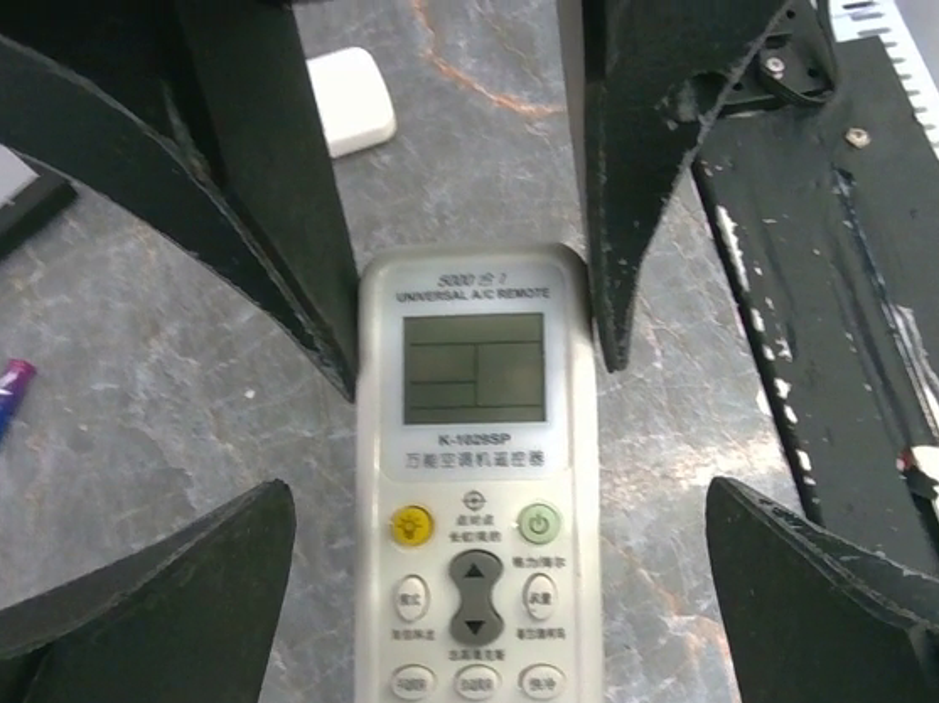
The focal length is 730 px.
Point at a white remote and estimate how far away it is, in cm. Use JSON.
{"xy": [477, 450], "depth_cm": 14.4}
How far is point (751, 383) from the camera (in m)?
0.32
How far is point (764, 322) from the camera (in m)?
0.33
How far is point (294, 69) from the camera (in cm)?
13.1
